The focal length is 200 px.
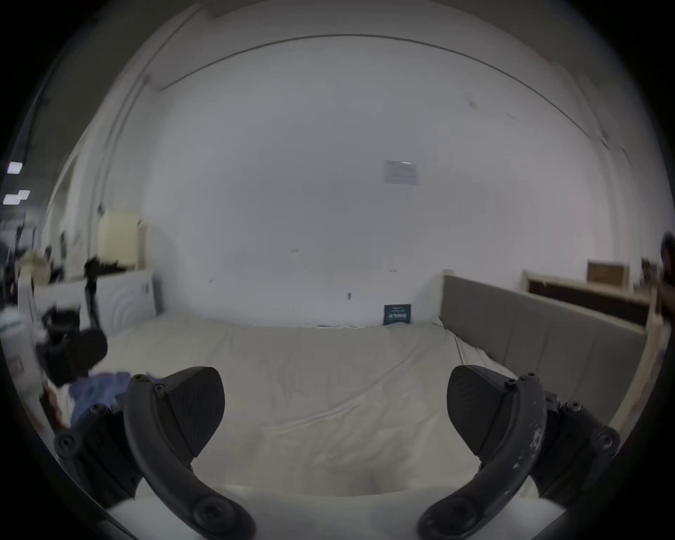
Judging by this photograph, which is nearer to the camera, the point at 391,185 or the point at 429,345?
the point at 429,345

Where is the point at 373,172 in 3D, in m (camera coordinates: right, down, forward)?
(0.223, -0.620, 1.146)

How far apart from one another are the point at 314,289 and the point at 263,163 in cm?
91.6

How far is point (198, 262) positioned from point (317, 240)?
912 millimetres

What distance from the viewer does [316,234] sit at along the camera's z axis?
1.197 meters

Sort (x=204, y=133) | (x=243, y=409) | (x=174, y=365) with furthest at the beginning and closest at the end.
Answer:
(x=204, y=133) → (x=174, y=365) → (x=243, y=409)

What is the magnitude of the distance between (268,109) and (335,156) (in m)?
0.694

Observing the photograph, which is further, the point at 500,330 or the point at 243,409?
the point at 500,330

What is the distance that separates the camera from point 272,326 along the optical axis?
125.1 centimetres

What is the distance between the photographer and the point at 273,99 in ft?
3.615

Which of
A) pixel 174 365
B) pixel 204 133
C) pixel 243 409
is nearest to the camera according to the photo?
pixel 243 409

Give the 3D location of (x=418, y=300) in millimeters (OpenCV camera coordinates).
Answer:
(518, 193, 1205)

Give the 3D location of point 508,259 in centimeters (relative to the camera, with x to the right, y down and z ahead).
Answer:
(129.7, -8.1, 114.9)

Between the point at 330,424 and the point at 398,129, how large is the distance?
1.581m

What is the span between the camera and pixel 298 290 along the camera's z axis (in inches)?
48.35

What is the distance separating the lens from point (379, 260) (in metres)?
1.196

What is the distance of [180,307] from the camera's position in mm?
1286

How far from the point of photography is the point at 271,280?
4.036ft

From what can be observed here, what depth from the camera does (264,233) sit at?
3.966 ft

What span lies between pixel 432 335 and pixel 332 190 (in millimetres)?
1006

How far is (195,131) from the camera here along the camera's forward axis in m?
1.149

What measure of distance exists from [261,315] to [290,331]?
11.37 inches

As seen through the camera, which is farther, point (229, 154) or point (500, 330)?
point (229, 154)
